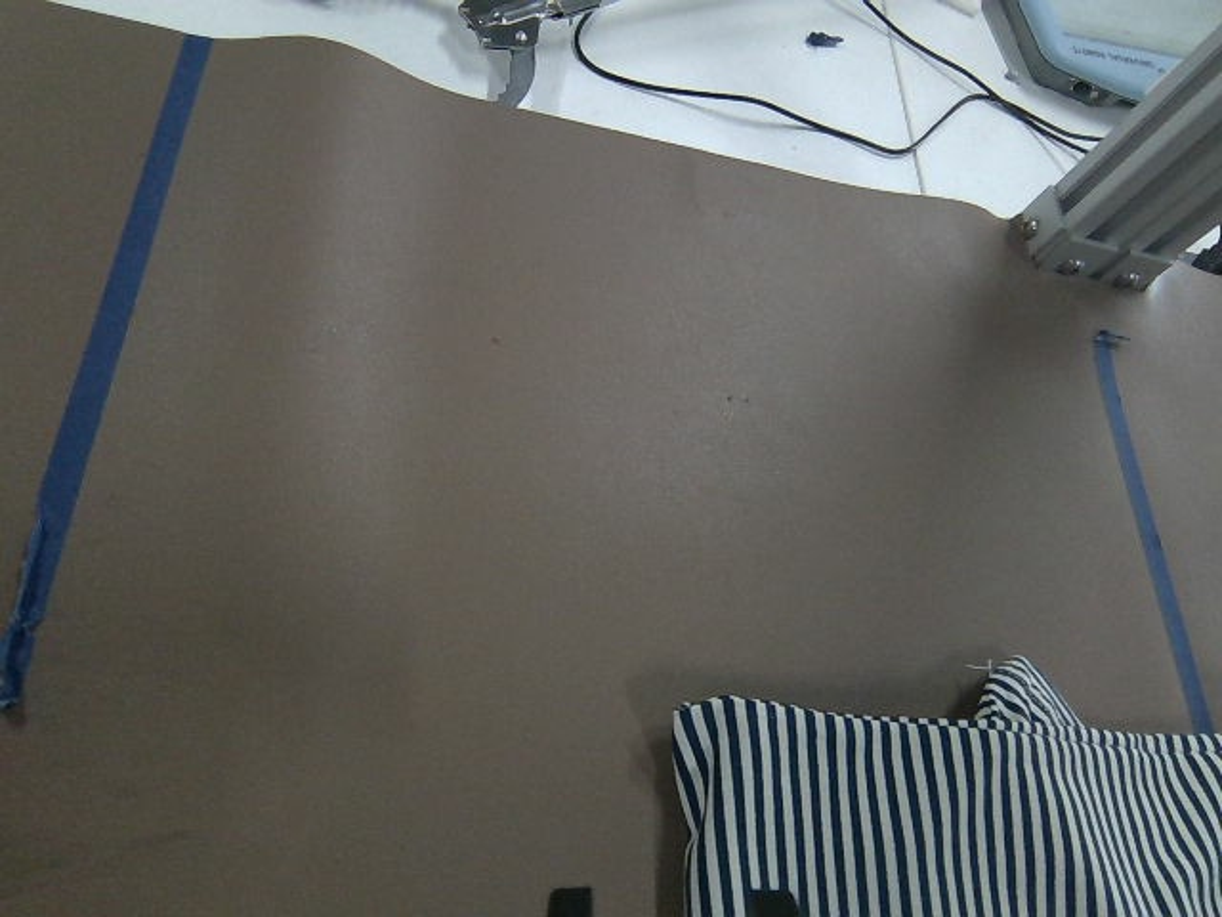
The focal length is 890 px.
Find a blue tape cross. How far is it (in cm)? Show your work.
Location: (1104, 342)
Endpoints: (1107, 331), (1195, 729)
Size in the image = sqrt((1195 - 1107)^2 + (729 - 331)^2) = 408 px
True size: about 18.1 cm
Distance from the camera = focal length * true size / size in the image = 890 * 18.1 / 408 = 39.5 cm
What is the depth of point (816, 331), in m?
0.365
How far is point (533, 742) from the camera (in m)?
0.262
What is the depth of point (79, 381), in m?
0.269
